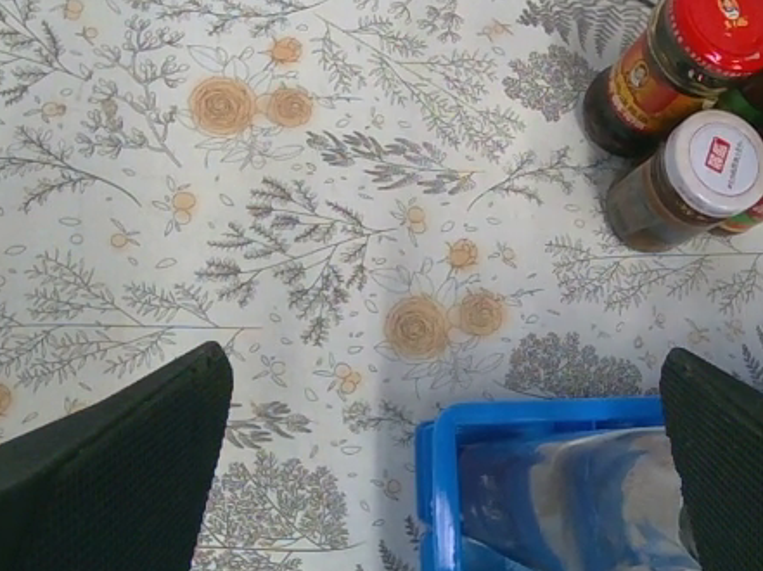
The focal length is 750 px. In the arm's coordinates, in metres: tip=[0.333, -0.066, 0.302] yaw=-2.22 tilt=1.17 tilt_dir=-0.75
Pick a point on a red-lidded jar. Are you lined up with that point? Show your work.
Red-lidded jar: pixel (711, 38)
Where the gripper would land if lowered vertically: (331, 436)
Offset right in the image ≈ 0.176 m
Offset up in the image ≈ 0.198 m
Image right, in the arm's axes = (cos(yaw), sin(yaw)) = (cos(-2.22), sin(-2.22)) = (-0.605, -0.797)
Image up, in the arm's axes = (-sin(yaw), cos(yaw)) = (0.797, -0.605)
Move = offset right × image right + offset up × image up = 0.176 × (-0.605, -0.797) + 0.198 × (0.797, -0.605) = (0.051, -0.260) m
New position = tip + move = (0.333, -0.066) + (0.051, -0.260) = (0.384, -0.326) m
Distance to move = √(0.051² + (-0.260)²) = 0.265 m
Lined up (within 0.02 m)? 0.265 ≥ 0.02, so no
